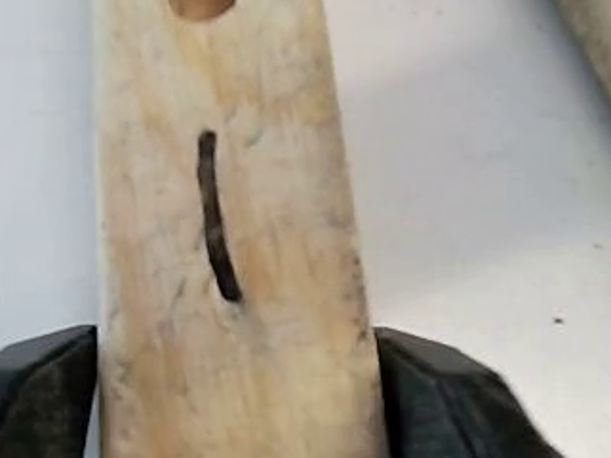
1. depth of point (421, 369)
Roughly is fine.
That's 8 centimetres.
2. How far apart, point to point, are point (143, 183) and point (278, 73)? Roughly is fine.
The distance is about 3 centimetres.
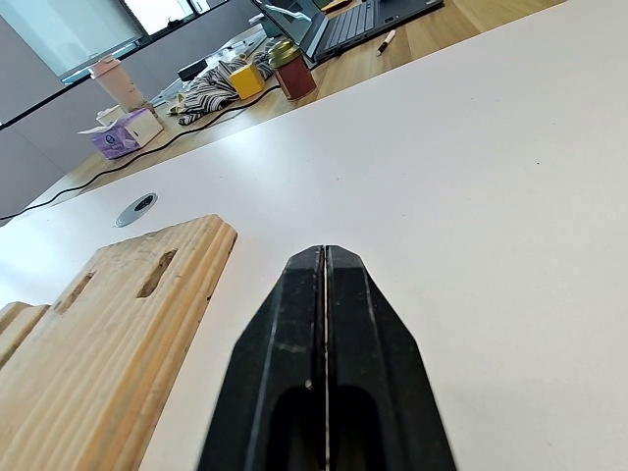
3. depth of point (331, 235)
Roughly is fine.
That's 19 centimetres.
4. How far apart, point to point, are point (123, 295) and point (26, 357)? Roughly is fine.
The distance is about 8 centimetres.
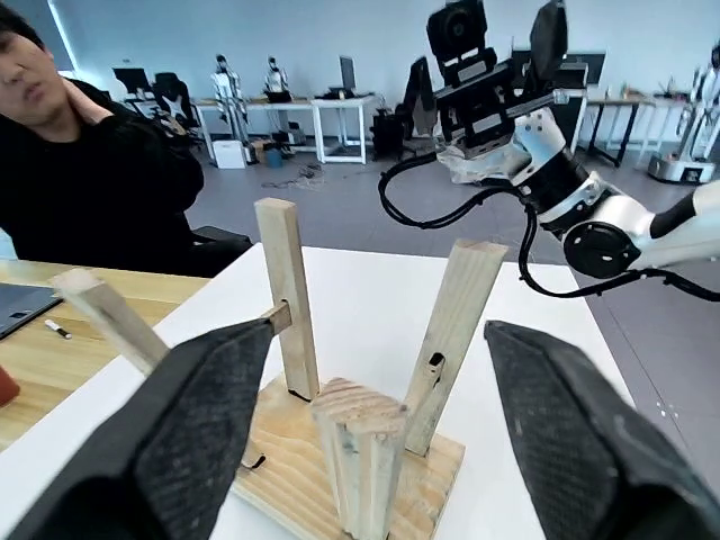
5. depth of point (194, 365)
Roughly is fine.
That's 7 centimetres.
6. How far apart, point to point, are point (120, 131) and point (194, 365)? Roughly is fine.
The distance is about 95 centimetres.
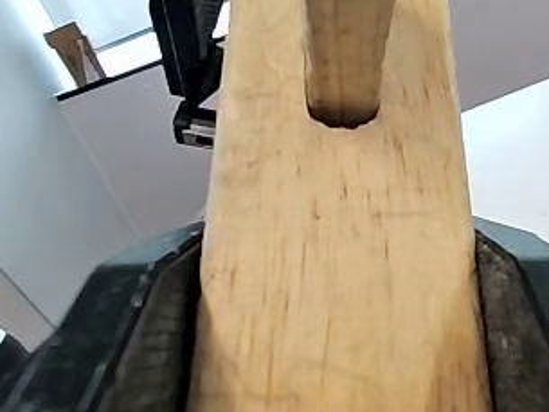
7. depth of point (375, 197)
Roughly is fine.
That's 8 centimetres.
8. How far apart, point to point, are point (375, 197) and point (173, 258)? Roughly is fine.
The distance is about 3 centimetres.
